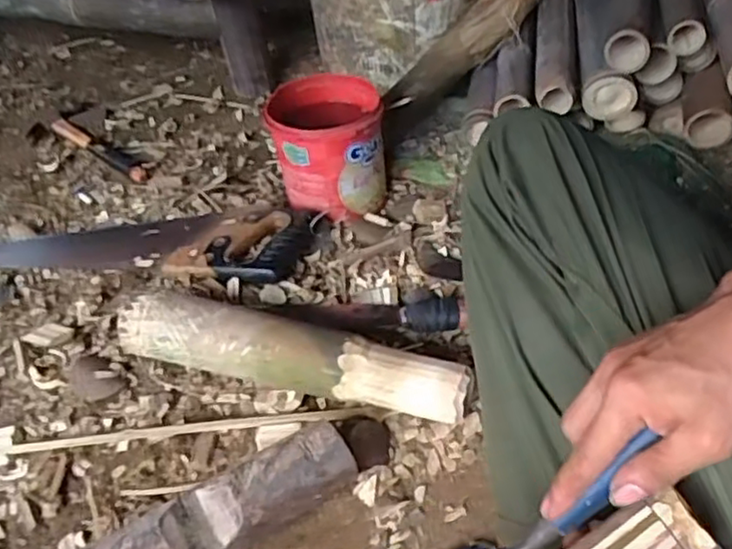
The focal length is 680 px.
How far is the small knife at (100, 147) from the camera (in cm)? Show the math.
Edges: (53, 120), (148, 179)
True size parallel to the image plane ~ 16.7 cm
Apparent size = sqrt((148 - 53)**2 + (179 - 120)**2) = 112 px
Depth = focal length * true size / apparent size = 680 * 16.7 / 112 = 101.4 cm
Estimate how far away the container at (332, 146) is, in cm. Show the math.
Edges: (335, 73), (335, 220)
True size parallel to the image plane ~ 19.0 cm
Apparent size = 220 - 73 = 147 px
Depth = focal length * true size / apparent size = 680 * 19.0 / 147 = 87.9 cm
